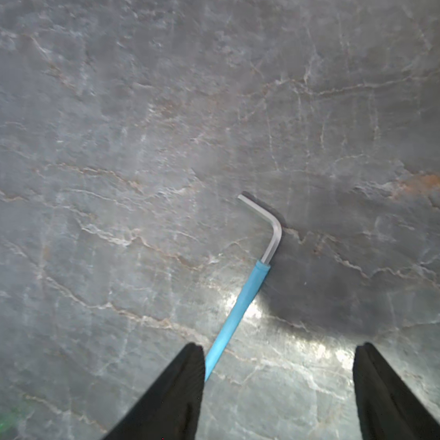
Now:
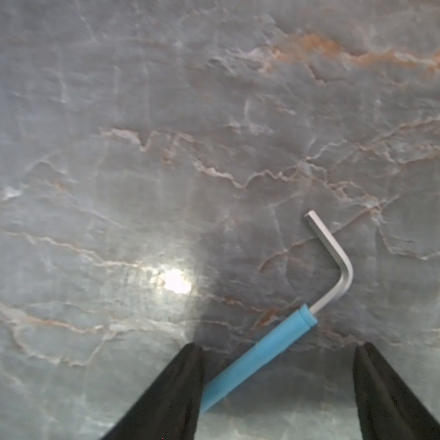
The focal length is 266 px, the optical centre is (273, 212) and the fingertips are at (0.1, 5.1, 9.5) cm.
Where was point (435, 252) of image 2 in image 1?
out of view
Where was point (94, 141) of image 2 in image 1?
[269, 234]
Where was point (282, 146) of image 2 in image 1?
[401, 251]
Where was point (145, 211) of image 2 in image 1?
[296, 284]
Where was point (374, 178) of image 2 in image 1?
out of view
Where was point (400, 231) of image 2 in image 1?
out of view
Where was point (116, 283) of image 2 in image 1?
[270, 331]
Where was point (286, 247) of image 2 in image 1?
[398, 327]
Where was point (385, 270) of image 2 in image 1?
out of view
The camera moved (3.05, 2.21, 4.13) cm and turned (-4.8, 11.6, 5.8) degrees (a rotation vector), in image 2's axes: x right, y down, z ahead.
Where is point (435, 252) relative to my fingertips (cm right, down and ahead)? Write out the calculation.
Match in image 1: out of view, so can't triangulate
Estimated depth ≈ 9.5 cm
Right of the camera = (x - centre x) · depth / focal length = (435 - 273) · 9.5 / 266 = 5.8 cm
Down from the camera = (y - centre y) · depth / focal length = (252 - 212) · 9.5 / 266 = 1.4 cm
Offset = (right, down, depth) - fingertips = (5.8, 1.4, 9.5) - (0.1, 5.1, 9.5) = (5.7, -3.7, 0.0) cm
Between the fingers? no
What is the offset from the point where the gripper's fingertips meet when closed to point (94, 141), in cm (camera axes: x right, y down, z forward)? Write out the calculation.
Match in image 1: (269, 234)
Lens distortion: small
Without the rotation = (269, 234) rotated by (4.8, -11.6, -5.8) degrees = (216, 215)
Parallax in x = 216 - 94 = 122 px
Pixels from centre = 216 - 273 = -57 px
Depth = (focal length · move right - pixels from centre · move ahead) / parallax = (266 · 3.05 - (-57) · 4.13) / 122 = (811.3 - (-235.41)) / 122 = 1046.71 / 122 = 8.6 cm
Right of the camera ≈ -5.8 cm
Down from the camera ≈ -2.1 cm
Offset = (right, down, depth) - fingertips = (-5.8, -2.1, 8.6) - (0.1, 5.1, 9.5) = (-5.9, -7.2, -0.9) cm
Between the fingers? no
